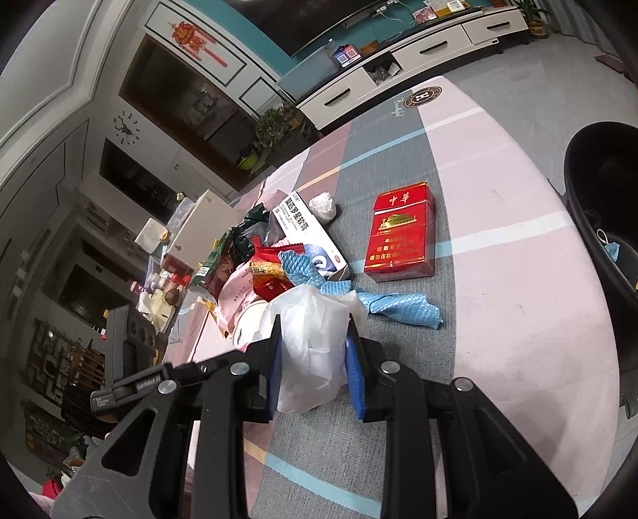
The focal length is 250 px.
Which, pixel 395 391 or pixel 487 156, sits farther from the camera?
pixel 487 156

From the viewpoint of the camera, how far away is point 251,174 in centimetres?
299.5

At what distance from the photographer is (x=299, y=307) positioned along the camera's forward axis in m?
0.124

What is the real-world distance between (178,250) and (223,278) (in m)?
0.296

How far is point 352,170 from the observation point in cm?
35.9

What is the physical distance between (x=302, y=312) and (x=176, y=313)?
2.060 feet

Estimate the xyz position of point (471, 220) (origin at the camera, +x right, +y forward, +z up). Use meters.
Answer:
(0.133, 0.178, 0.033)

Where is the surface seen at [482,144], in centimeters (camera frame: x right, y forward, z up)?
(18.4, 20.5, 12.8)

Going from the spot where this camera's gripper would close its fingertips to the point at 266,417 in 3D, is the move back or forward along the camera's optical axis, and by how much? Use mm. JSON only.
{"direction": "back", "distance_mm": 62}

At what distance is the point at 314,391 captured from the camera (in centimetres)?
11.2

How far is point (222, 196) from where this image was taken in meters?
3.001

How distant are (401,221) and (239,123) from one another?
3.867 m

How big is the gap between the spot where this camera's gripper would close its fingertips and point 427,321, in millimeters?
81

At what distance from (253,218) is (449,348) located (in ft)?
0.889

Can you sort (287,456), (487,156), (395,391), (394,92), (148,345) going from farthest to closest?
(394,92) → (148,345) → (487,156) → (287,456) → (395,391)

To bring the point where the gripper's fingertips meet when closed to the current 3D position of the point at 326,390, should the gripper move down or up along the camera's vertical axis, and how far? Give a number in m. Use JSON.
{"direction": "down", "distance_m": 0.030}

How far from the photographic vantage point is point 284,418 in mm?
197

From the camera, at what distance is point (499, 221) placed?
15.7 cm

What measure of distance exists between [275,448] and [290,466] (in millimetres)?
27

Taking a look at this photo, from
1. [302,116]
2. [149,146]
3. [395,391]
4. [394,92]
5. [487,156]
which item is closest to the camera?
[395,391]

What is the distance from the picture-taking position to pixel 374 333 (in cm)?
19.0

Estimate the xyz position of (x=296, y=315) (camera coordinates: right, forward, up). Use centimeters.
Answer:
(-1.0, 12.2, -2.9)

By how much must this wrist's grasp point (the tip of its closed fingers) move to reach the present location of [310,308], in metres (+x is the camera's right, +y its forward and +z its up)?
(-0.004, -0.007, 0.012)

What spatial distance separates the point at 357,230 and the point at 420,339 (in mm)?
150

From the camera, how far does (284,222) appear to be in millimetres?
293

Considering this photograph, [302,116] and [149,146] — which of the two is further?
[149,146]

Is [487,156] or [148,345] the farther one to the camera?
[148,345]
